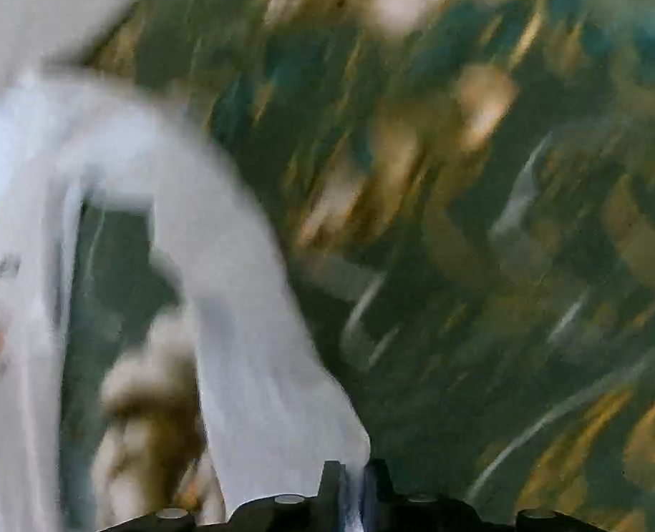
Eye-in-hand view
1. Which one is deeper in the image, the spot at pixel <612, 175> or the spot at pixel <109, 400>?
The spot at pixel <109, 400>.
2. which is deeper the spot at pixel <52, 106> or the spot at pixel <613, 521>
The spot at pixel <52, 106>.
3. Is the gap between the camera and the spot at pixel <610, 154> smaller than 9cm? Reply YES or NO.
NO.
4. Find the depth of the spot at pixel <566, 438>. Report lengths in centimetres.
14.3cm.
